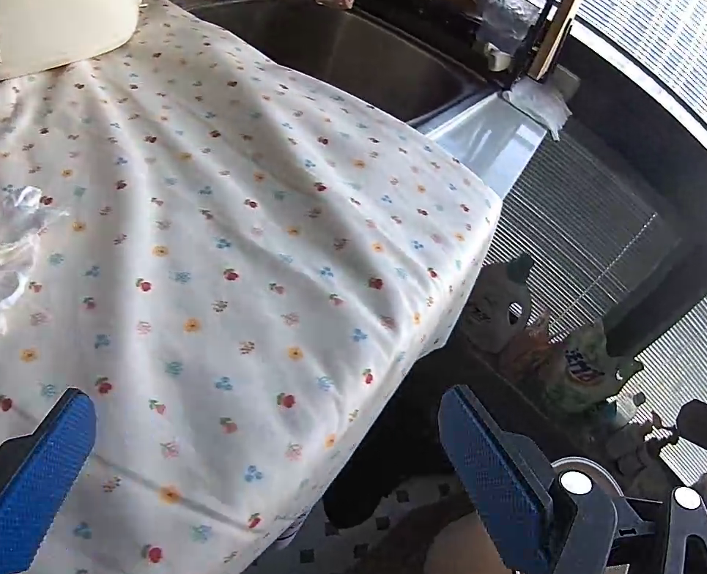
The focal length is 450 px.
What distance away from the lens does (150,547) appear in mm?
136

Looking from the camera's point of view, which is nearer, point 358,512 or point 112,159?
point 112,159

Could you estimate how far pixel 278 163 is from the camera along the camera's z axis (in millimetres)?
286

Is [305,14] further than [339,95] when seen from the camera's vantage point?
Yes

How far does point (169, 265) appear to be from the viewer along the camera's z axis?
216 millimetres

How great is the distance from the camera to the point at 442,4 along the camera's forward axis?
0.57m

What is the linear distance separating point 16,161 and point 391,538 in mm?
1123

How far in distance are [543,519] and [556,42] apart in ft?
2.06

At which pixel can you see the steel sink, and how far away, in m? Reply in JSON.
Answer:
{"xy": [339, 56], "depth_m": 0.632}

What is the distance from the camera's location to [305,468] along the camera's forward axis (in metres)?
0.19

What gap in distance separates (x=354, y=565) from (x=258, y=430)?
1.03 metres

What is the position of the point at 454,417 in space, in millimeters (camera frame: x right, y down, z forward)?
(26, 33, 109)

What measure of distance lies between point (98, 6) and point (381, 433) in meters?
1.19

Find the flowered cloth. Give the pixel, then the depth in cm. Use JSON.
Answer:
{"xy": [229, 239], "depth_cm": 24.0}

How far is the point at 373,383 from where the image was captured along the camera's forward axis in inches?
8.86

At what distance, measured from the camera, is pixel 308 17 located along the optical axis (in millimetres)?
594

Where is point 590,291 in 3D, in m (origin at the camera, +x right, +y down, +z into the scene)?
(0.549, 0.016, 0.932)

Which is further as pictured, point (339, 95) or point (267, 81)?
point (339, 95)

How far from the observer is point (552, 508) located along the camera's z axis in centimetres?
7.2
